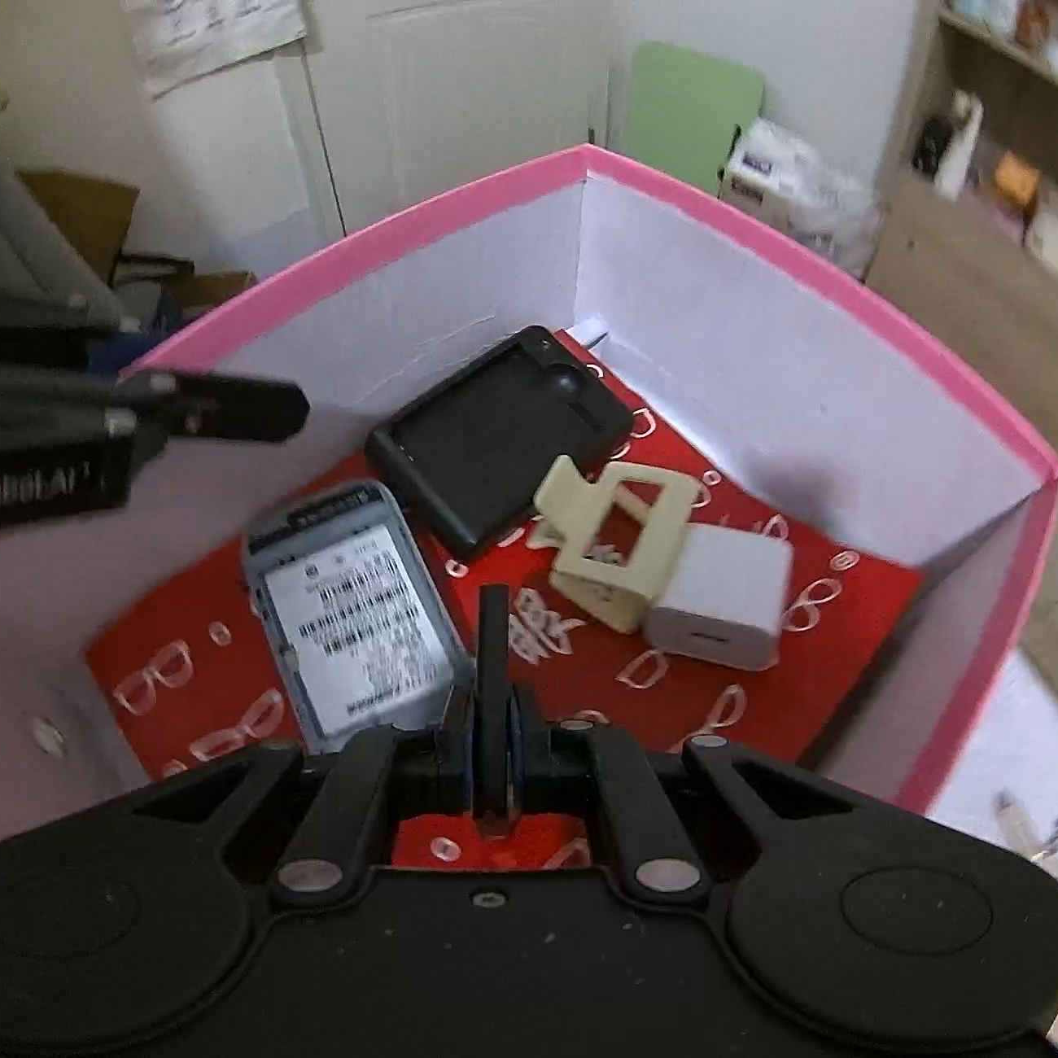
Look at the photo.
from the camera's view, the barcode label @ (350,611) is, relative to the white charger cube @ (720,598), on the left.
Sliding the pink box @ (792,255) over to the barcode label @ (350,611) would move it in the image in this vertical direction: down.
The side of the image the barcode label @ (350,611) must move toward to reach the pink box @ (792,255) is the right.
